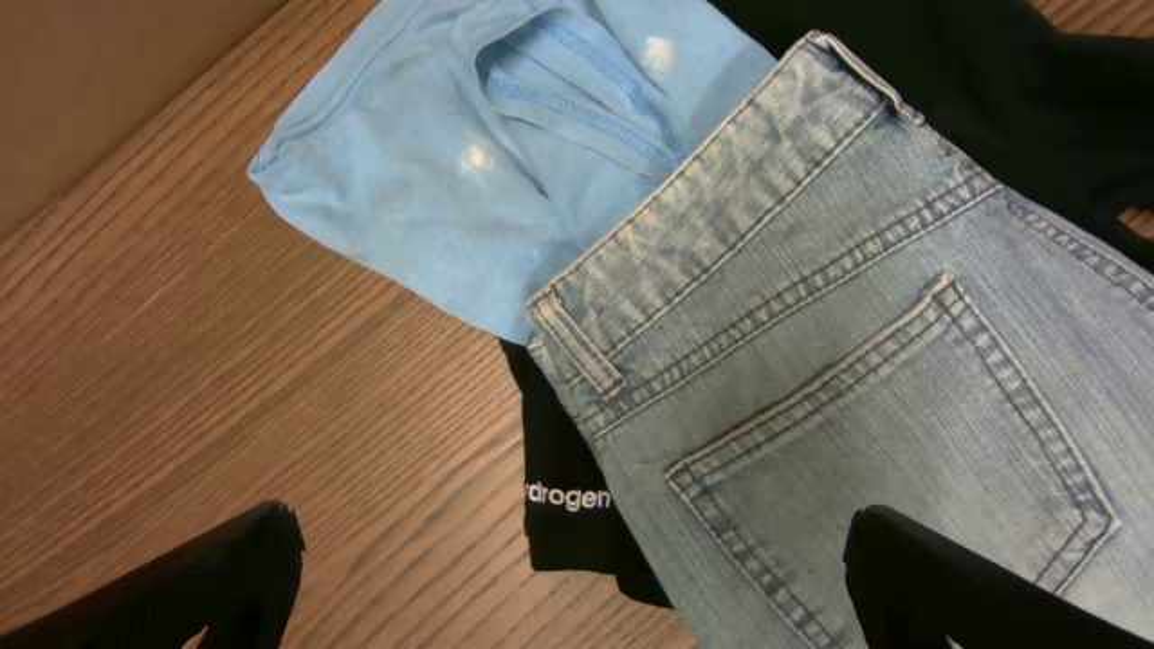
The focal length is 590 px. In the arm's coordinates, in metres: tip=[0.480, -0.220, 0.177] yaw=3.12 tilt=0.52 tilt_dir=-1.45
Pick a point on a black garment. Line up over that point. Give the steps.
Black garment: pixel (579, 534)
Where the gripper would land: (603, 438)
Offset right in the picture ≈ -0.011 m
Offset up in the picture ≈ -0.044 m
Picture right, in the arm's axes = (cos(yaw), sin(yaw)) = (cos(3.12), sin(3.12)) = (-1.000, 0.022)
Picture up, in the arm's axes = (-sin(yaw), cos(yaw)) = (-0.022, -1.000)
Move = offset right * picture right + offset up * picture up = -0.011 * (-1.000, 0.022) + (-0.044) * (-0.022, -1.000) = (0.012, 0.044) m
Target = tip + move = (0.480, -0.220) + (0.012, 0.044) = (0.492, -0.176) m
Distance to move = sqrt(0.012^2 + 0.044^2) = 0.046 m
Lined up already (within 0.02 m)? 0.046 >= 0.02, so no
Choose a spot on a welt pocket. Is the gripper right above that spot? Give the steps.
Welt pocket: pixel (920, 431)
Where the gripper would land: (603, 438)
Offset right in the picture ≈ 0.120 m
Offset up in the picture ≈ 0.006 m
Picture right, in the arm's axes = (cos(yaw), sin(yaw)) = (cos(3.12), sin(3.12)) = (-1.000, 0.022)
Picture up, in the arm's axes = (-sin(yaw), cos(yaw)) = (-0.022, -1.000)
Move = offset right * picture right + offset up * picture up = 0.120 * (-1.000, 0.022) + 0.006 * (-0.022, -1.000) = (-0.120, -0.003) m
Target = tip + move = (0.480, -0.220) + (-0.120, -0.003) = (0.360, -0.223) m
Distance to move = sqrt((-0.120)^2 + (-0.003)^2) = 0.120 m
Lined up (within 0.02 m)? 0.120 >= 0.02, so no
